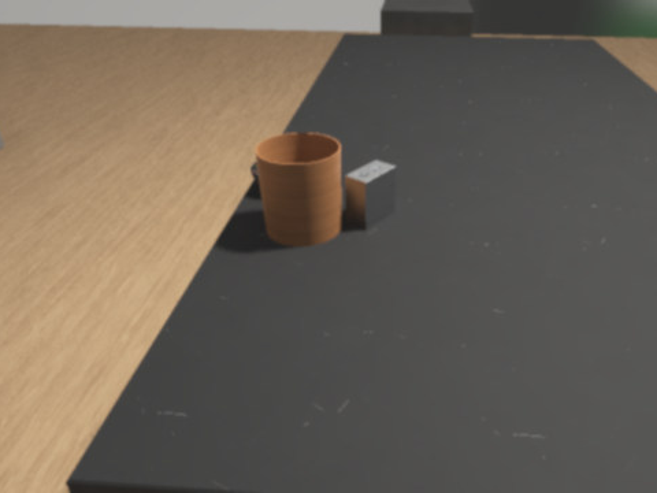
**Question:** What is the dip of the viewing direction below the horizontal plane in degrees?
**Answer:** 32

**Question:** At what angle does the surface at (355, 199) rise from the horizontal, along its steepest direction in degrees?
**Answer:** 90

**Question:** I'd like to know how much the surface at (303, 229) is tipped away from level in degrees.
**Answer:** 88

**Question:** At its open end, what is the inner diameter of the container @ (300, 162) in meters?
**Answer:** 0.105

